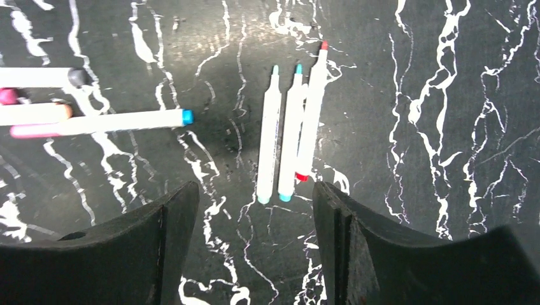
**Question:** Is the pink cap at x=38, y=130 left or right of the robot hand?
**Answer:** Looks like left.

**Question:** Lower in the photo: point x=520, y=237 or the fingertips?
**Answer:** In the photo, point x=520, y=237 appears lower than the fingertips.

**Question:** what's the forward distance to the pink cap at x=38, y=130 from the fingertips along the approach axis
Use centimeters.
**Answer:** 5.7cm more.

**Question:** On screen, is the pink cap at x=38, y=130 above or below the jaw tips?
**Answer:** In the image, the pink cap at x=38, y=130 is above the jaw tips.

